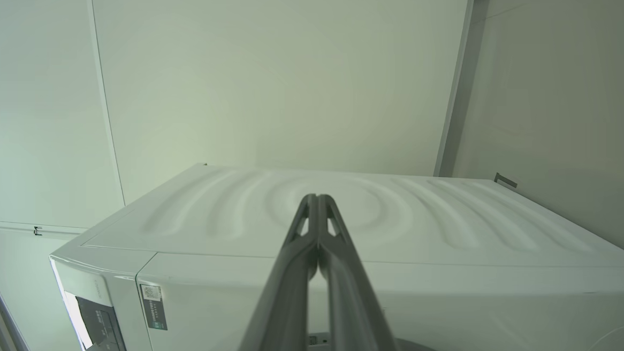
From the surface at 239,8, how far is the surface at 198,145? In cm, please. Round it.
40
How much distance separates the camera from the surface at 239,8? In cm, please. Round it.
70
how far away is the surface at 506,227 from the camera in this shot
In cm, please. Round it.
44
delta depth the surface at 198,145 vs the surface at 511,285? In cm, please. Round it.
52
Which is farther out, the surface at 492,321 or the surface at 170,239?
surface at 170,239
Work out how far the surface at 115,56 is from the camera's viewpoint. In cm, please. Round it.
72
